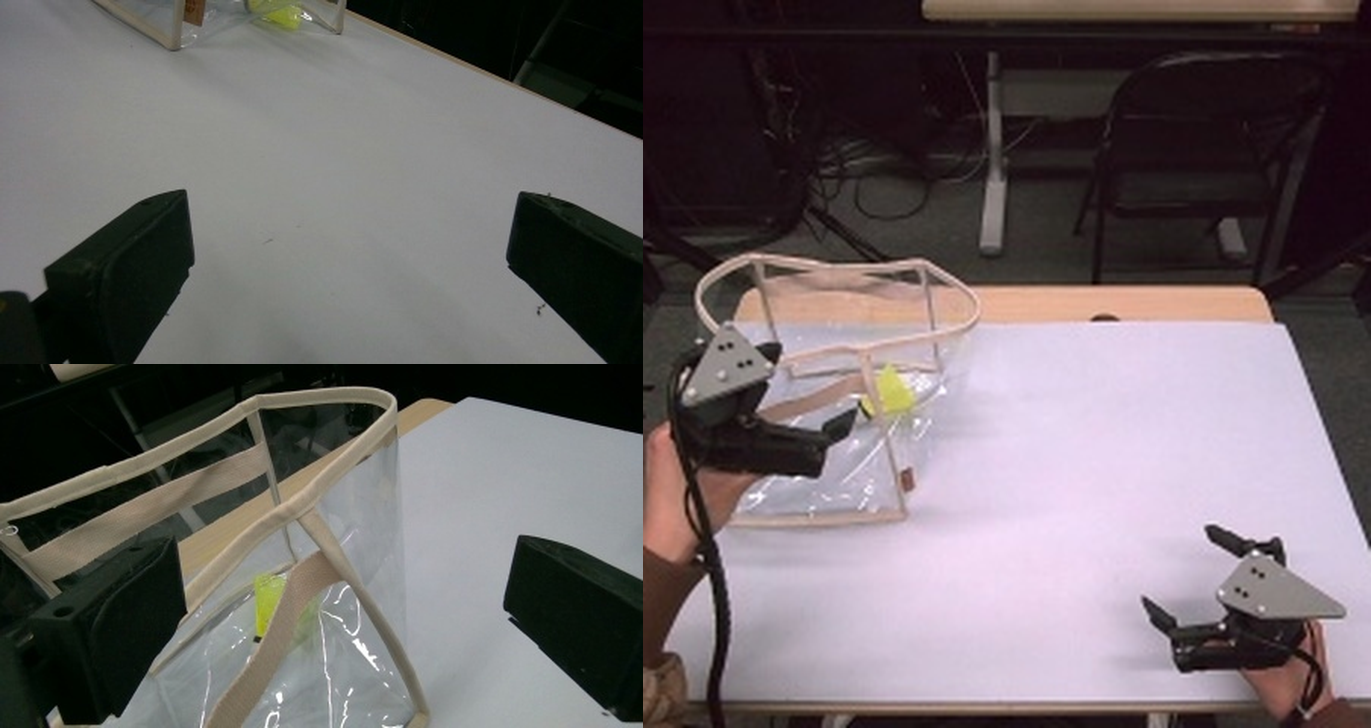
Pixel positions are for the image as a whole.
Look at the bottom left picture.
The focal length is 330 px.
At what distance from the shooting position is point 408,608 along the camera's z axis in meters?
0.336

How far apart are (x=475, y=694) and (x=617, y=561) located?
0.706 feet

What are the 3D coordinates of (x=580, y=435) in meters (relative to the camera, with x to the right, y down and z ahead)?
(0.384, -0.164, 0.485)

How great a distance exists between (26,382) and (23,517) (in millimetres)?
1369

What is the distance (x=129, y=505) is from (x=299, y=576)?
0.167m

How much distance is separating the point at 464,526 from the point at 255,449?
10.56 inches

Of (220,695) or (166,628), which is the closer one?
(166,628)

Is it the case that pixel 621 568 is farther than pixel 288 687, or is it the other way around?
pixel 621 568

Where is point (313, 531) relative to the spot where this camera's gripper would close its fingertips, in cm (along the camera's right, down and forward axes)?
(-1.4, -0.9, 5.4)

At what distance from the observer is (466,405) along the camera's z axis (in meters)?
0.597

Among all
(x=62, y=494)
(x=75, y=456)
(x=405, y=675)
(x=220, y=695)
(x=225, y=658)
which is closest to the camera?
(x=62, y=494)

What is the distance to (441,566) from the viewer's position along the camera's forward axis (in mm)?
366

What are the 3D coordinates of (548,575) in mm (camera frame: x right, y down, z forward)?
(54, 7, 77)

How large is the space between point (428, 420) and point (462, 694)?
46.8 centimetres

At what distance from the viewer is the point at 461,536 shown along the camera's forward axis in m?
0.391

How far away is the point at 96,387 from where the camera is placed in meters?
0.833

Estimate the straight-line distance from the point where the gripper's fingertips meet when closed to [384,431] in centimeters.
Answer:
11.4

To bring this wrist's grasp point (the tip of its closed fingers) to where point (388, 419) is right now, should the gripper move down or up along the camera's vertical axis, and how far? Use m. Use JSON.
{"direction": "up", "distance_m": 0.079}

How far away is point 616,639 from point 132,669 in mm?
97

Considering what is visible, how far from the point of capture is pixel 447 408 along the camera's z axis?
59.8cm

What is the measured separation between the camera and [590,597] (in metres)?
0.068

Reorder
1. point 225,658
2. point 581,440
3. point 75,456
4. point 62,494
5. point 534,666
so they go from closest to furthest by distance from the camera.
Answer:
point 62,494 < point 534,666 < point 225,658 < point 581,440 < point 75,456

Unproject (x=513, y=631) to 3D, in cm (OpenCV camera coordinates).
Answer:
(17.7, 7.9, 30.3)

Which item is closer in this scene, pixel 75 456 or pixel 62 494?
pixel 62 494

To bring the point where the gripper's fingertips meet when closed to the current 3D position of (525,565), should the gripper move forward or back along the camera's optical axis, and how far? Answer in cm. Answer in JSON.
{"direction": "back", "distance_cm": 2.8}

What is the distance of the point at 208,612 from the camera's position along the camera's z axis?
1.214 feet

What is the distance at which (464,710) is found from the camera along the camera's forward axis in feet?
0.869
